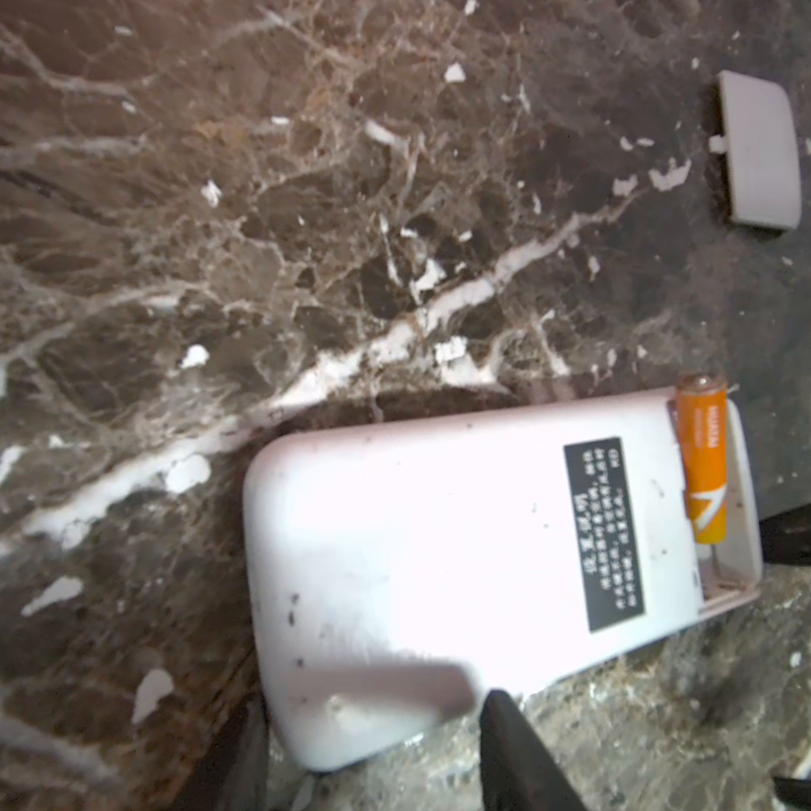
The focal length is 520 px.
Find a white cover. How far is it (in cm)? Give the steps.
Location: (757, 151)
Edges: (749, 75), (759, 230)
Apparent size = sqrt((759 - 749)^2 + (230 - 75)^2) = 155 px
Actual size: about 5.1 cm
Depth = focal length * actual size / apparent size = 520 * 5.1 / 155 = 17.1 cm
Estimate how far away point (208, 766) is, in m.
0.07
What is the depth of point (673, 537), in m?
0.12
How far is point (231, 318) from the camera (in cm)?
10.4
